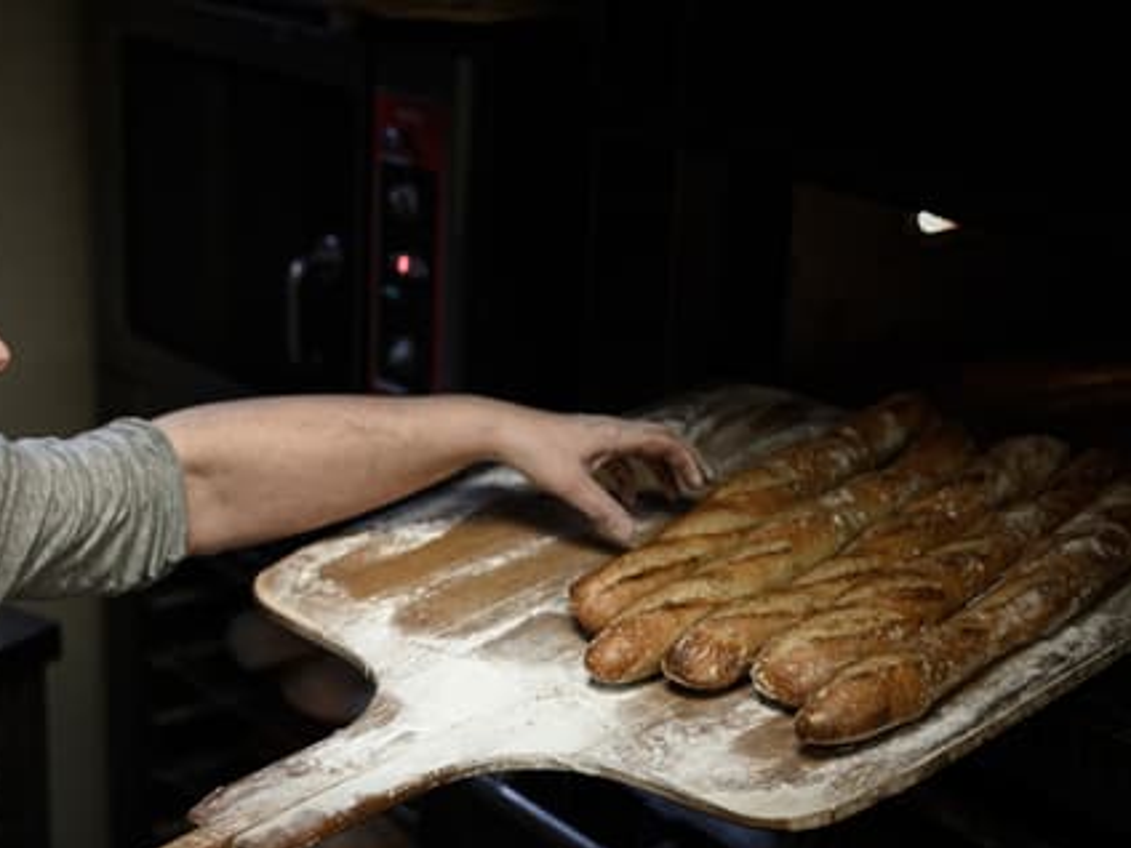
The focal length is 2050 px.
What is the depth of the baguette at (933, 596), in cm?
205.7
